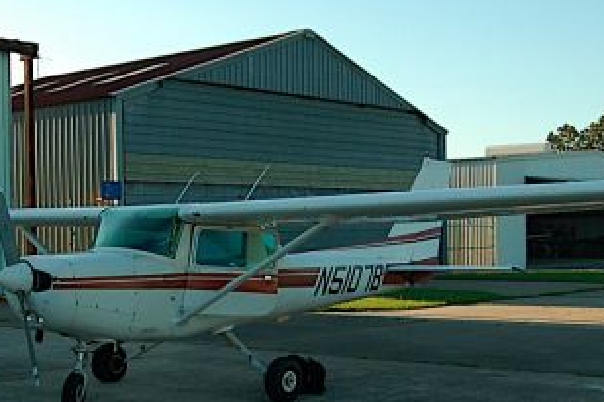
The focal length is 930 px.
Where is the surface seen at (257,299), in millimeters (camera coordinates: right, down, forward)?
(-499, 1104, 10425)

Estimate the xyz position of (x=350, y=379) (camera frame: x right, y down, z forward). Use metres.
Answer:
(0.57, 2.14, 11.11)

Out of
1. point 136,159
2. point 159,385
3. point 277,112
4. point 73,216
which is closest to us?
point 159,385

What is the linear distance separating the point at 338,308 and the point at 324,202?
11058 millimetres

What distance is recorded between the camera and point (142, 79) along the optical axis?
25.8 metres

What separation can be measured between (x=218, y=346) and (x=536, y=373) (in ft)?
17.2

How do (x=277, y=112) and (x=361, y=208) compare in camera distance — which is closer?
(x=361, y=208)

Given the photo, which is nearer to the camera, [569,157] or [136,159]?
[136,159]

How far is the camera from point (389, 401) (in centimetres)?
963

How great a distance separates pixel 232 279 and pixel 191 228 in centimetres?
74

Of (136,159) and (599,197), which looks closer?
(599,197)

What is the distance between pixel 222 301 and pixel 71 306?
76.7 inches

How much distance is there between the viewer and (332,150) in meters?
31.0

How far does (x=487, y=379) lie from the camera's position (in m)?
11.1

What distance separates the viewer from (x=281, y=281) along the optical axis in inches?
426

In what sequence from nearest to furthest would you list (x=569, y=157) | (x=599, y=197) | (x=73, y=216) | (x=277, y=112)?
(x=599, y=197) < (x=73, y=216) < (x=277, y=112) < (x=569, y=157)

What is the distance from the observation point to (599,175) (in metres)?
45.3

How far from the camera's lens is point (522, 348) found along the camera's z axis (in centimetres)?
1403

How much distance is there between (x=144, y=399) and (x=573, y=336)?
8493 millimetres

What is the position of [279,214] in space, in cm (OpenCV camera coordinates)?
(-25, 15, 1001)

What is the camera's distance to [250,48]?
94.9ft

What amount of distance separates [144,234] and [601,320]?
1141 centimetres

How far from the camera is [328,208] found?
32.5ft
